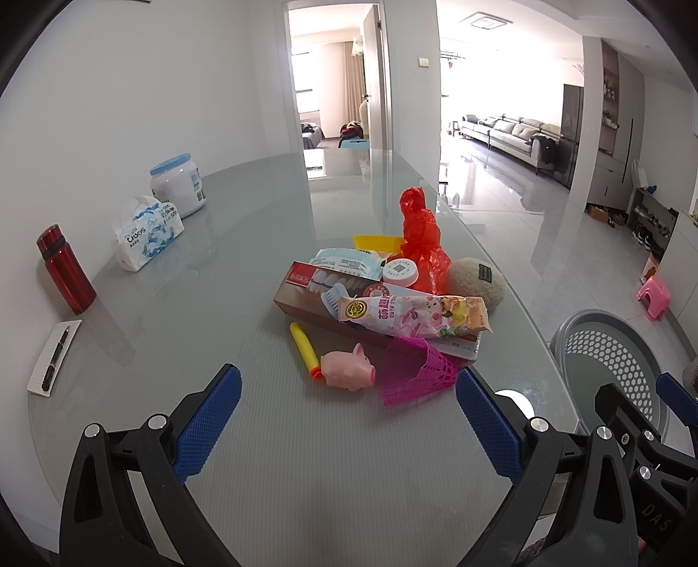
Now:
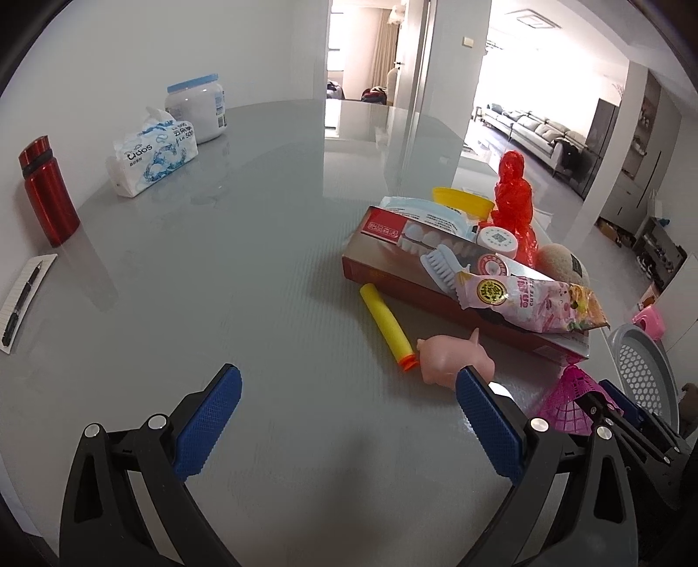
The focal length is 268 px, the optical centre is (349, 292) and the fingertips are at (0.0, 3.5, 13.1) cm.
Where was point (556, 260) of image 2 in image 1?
[460, 274]
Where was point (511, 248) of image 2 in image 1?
[407, 275]
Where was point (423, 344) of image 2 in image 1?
[322, 358]
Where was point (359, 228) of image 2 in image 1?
[285, 279]
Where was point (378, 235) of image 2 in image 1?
[295, 282]
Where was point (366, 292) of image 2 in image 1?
[292, 323]
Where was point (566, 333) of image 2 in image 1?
[439, 338]
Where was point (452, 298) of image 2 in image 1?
[336, 320]
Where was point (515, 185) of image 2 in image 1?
[414, 219]
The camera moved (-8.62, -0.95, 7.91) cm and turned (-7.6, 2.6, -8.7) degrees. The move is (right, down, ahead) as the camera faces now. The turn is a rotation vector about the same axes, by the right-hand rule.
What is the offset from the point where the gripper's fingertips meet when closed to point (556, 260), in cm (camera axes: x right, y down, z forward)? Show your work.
Match in image 1: (460, 274)
Lens distortion: too large to triangulate
Estimated depth ≈ 19.8 cm
Right of the camera ≈ 19.8 cm
Down from the camera ≈ -3.1 cm
From the fingertips = (right, down, depth) - fingertips = (19.8, -3.1, 19.8) - (0.0, 3.5, 13.1) = (19.8, -6.6, 6.7) cm
Between the fingers? no
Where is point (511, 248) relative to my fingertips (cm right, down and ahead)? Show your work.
Match in image 1: (407, 275)
Lens distortion: too large to triangulate
Estimated depth ≈ 19.9 cm
Right of the camera ≈ 14.0 cm
Down from the camera ≈ -3.8 cm
From the fingertips = (right, down, depth) - fingertips = (14.0, -3.8, 19.9) - (0.0, 3.5, 13.1) = (14.0, -7.3, 6.8) cm
Between the fingers? no
